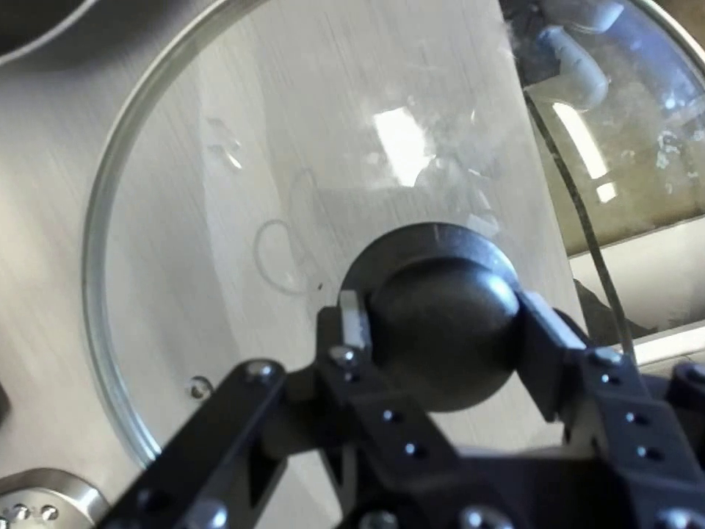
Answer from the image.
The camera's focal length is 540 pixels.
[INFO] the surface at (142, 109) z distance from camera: 196 mm
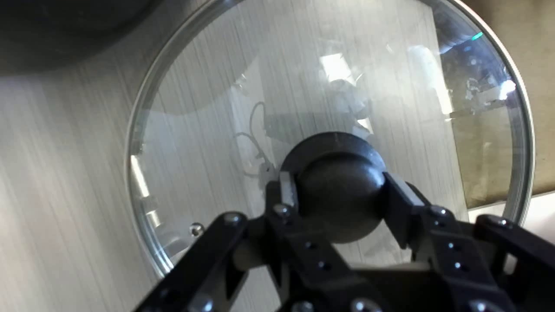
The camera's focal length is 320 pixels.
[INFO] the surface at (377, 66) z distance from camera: 195 mm
